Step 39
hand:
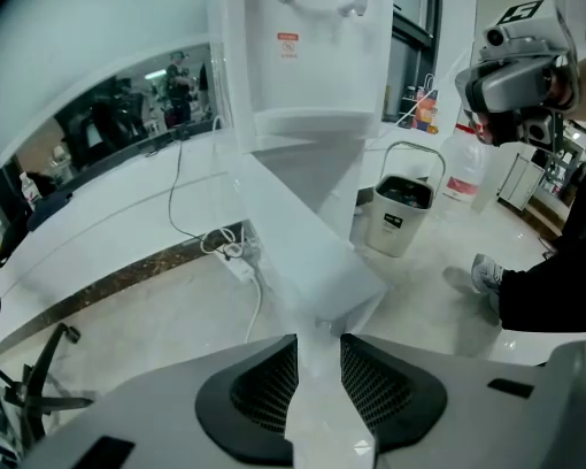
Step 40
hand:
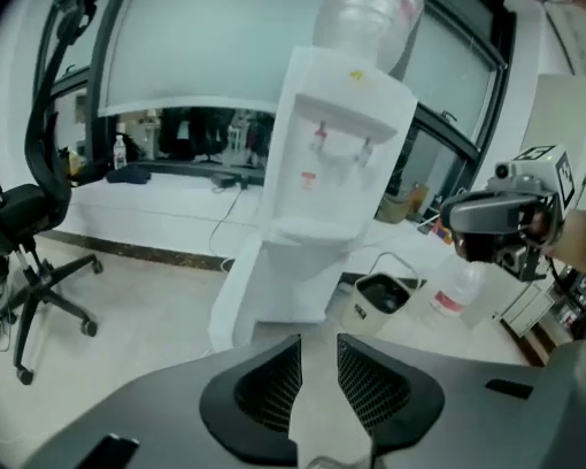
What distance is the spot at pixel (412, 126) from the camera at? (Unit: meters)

~0.895 m

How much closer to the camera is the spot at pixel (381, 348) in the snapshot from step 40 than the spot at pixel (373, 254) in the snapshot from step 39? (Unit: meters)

0.534 m

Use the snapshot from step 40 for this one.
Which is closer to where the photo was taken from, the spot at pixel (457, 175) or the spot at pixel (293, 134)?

The spot at pixel (293, 134)

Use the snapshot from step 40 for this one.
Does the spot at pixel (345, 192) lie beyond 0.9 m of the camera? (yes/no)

No

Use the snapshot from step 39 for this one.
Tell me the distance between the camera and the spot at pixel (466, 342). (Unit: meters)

~0.307 m

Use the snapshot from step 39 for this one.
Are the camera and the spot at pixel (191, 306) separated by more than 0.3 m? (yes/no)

Yes

